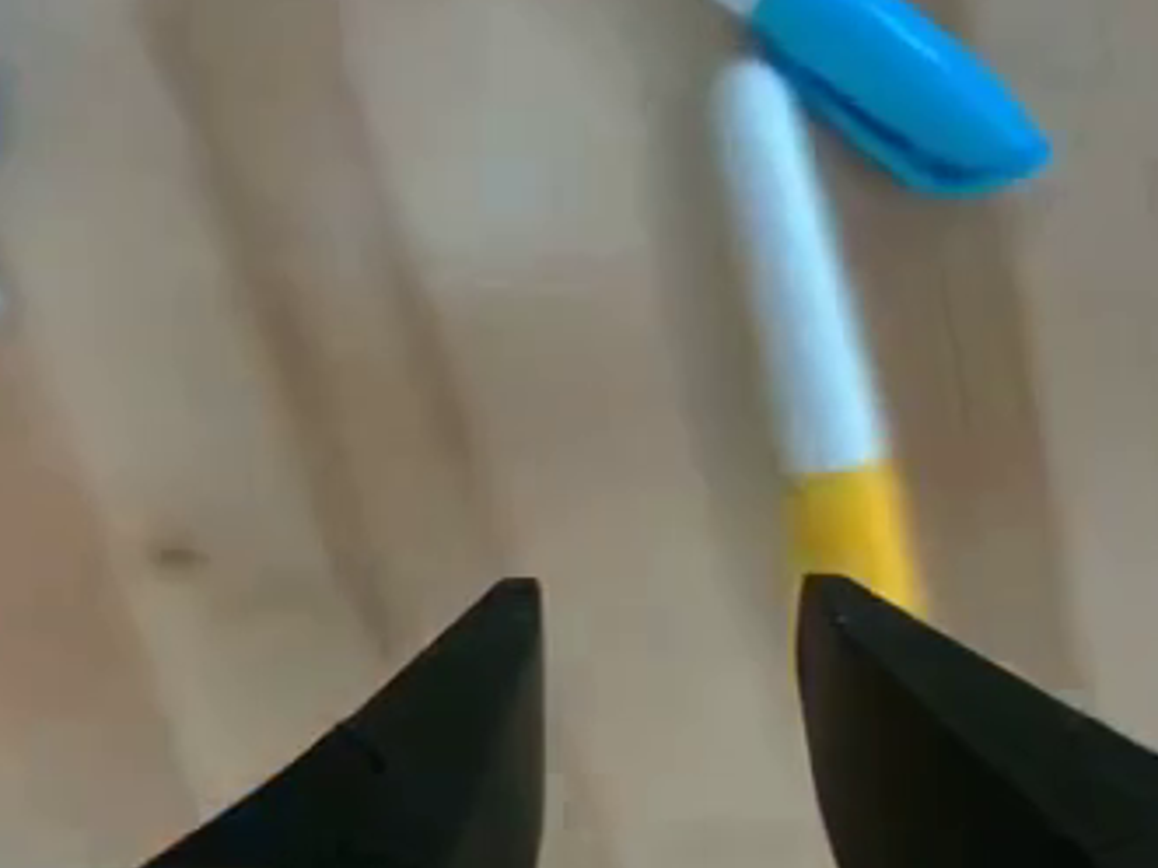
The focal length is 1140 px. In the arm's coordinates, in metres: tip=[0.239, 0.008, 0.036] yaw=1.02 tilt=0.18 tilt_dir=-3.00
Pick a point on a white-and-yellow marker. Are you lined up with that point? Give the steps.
White-and-yellow marker: pixel (806, 348)
Spot straight below the gripper: (699, 506)
Offset right in the picture ≈ 0.012 m
Offset up in the picture ≈ 0.022 m
Picture right, in the arm's axes = (cos(yaw), sin(yaw)) = (cos(1.02), sin(1.02)) = (0.523, 0.852)
Picture up, in the arm's axes = (-sin(yaw), cos(yaw)) = (-0.852, 0.523)
Move = offset right × picture right + offset up × picture up = 0.012 × (0.523, 0.852) + 0.022 × (-0.852, 0.523) = (-0.012, 0.022) m
Target = tip + move = (0.239, 0.008) + (-0.012, 0.022) = (0.227, 0.030) m
Length of the move = √((-0.012)² + 0.022²) = 0.025 m
Lined up (within 0.02 m)? 0.025 ≥ 0.02, so no
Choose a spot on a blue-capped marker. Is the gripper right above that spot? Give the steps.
Blue-capped marker: pixel (820, 15)
Spot straight below the gripper: (699, 506)
Offset right in the picture ≈ 0.013 m
Offset up in the picture ≈ 0.062 m
Picture right, in the arm's axes = (cos(yaw), sin(yaw)) = (cos(1.02), sin(1.02)) = (0.523, 0.852)
Picture up, in the arm's axes = (-sin(yaw), cos(yaw)) = (-0.852, 0.523)
Move = offset right × picture right + offset up × picture up = 0.013 × (0.523, 0.852) + 0.062 × (-0.852, 0.523) = (-0.046, 0.044) m
Target = tip + move = (0.239, 0.008) + (-0.046, 0.044) = (0.193, 0.052) m
Length of the move = √((-0.046)² + 0.044²) = 0.064 m
Lined up (within 0.02 m)? 0.064 ≥ 0.02, so no
